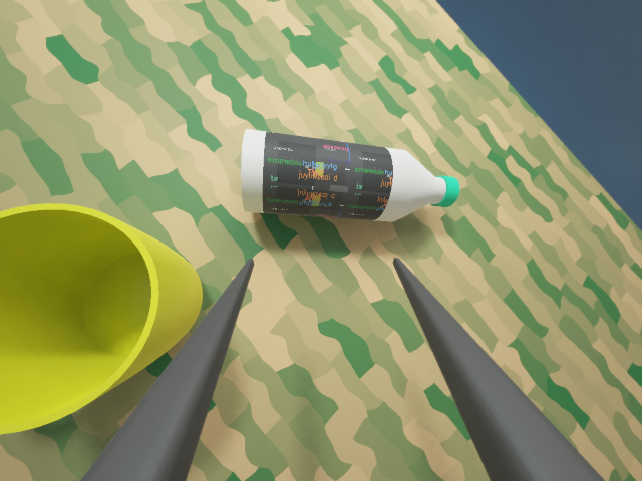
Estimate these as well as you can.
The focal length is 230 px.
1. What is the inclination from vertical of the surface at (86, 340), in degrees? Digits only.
8
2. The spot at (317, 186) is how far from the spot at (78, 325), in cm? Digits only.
20.2
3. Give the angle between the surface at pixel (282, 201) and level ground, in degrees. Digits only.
65
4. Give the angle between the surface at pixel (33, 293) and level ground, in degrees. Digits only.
87
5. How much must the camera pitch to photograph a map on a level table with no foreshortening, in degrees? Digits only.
17
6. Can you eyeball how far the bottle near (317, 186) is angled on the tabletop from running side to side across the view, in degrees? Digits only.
0
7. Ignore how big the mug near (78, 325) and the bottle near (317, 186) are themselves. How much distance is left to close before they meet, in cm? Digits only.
5.8
